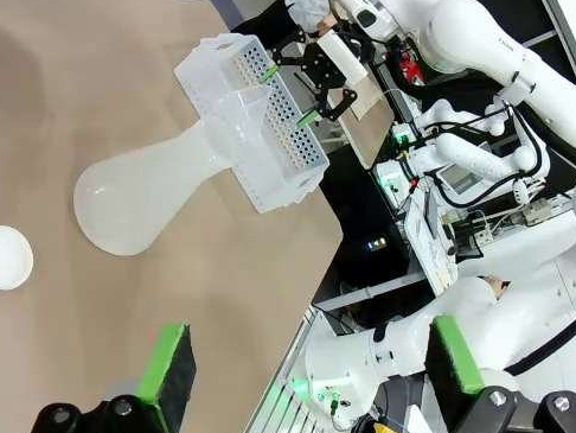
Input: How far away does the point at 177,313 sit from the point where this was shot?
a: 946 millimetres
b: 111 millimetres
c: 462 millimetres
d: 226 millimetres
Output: c
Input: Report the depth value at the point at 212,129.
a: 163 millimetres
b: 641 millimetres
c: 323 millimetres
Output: b
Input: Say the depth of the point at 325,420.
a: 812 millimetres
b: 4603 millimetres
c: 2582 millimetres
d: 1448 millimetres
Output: a
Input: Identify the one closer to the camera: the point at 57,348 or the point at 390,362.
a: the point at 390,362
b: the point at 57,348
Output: b
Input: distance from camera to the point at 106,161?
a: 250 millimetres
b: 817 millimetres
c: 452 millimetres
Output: c
